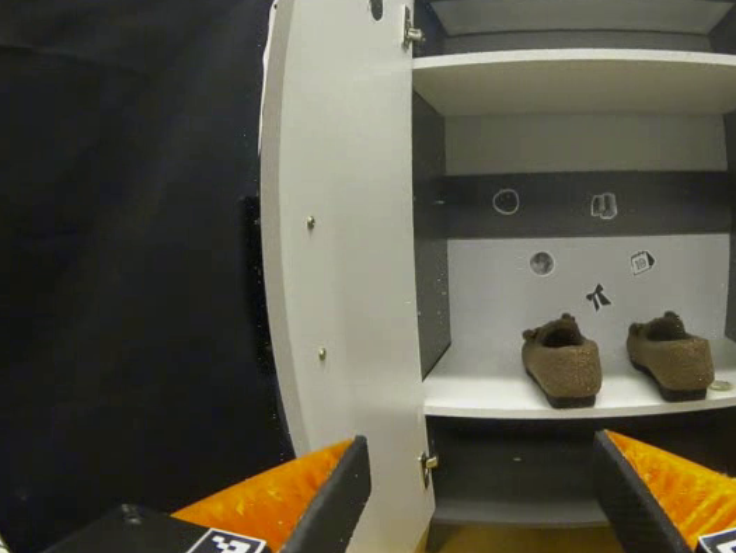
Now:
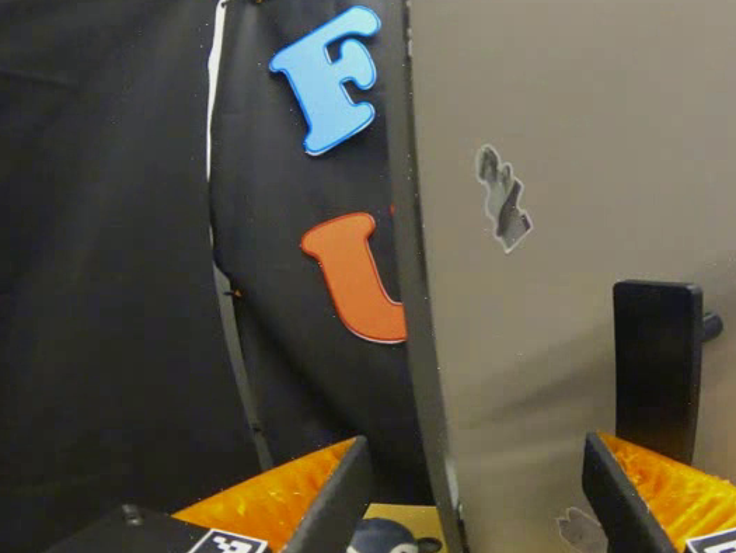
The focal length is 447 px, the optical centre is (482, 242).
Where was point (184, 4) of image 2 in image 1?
[243, 8]
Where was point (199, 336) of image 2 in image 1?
[235, 282]
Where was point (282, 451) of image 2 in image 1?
hidden
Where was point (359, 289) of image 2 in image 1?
hidden
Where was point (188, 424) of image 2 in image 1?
[215, 355]
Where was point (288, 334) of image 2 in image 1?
hidden
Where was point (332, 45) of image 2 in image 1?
hidden
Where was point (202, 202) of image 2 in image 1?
[248, 174]
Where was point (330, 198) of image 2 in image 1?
hidden
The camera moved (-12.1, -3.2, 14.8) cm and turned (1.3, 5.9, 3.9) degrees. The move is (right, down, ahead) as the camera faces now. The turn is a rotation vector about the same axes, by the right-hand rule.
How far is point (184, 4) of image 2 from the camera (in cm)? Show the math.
Same point in image 1: (243, 8)
Lens distortion: too large to triangulate
Estimated depth ≈ 65.7 cm
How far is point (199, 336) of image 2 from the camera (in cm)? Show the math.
Same point in image 1: (235, 282)
Lens distortion: too large to triangulate
Estimated depth ≈ 72.5 cm
